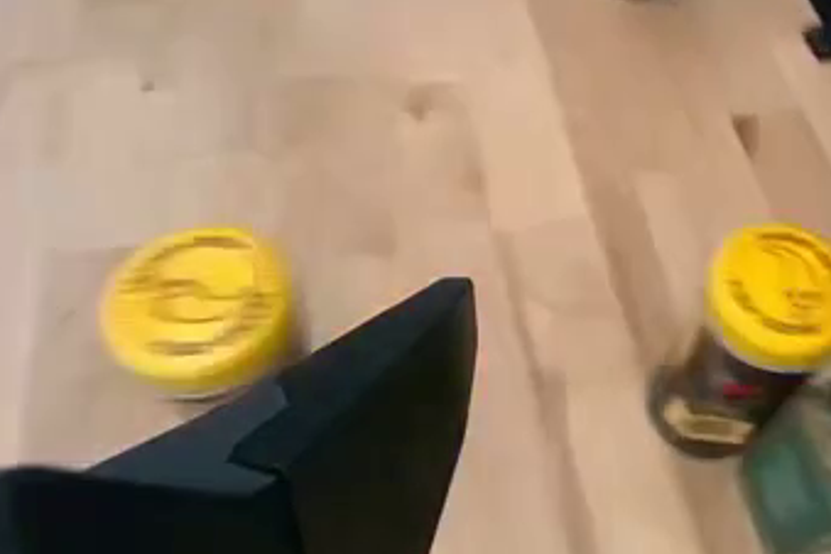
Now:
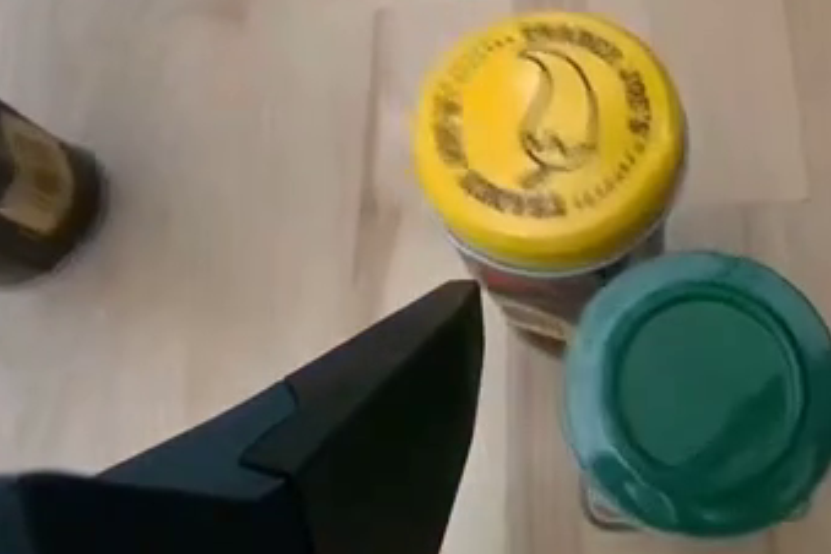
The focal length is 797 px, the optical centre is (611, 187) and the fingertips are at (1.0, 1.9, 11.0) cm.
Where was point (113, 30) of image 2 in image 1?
[293, 270]
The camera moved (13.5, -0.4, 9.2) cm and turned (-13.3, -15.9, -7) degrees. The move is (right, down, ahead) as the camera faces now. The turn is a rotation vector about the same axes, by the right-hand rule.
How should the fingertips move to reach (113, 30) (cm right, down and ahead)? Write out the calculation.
Match in image 1: (293, 270)
Lens distortion: small
Corrected for the turn = (293, 270) rotated by (13.3, 15.9, 7) degrees = (532, 60)
Disparity in x = 532 - 113 = 419 px
Pixels from centre = 532 - 611 = -79 px
Depth = (focal length × move right - pixels from centre × move ahead) / disparity = (797 × 13.5 - (-79) × 9.2) / 419 = (10759.5 - (-726.8)) / 419 = 11486.3 / 419 = 27.4 cm
Right of the camera ≈ -17.3 cm
Down from the camera ≈ -5.5 cm
Offset = (right, down, depth) - fingertips = (-17.3, -5.5, 27.4) - (1.0, 1.9, 11.0) = (-18.3, -7.4, 16.4) cm
Would the fingertips close on that exact spot? no
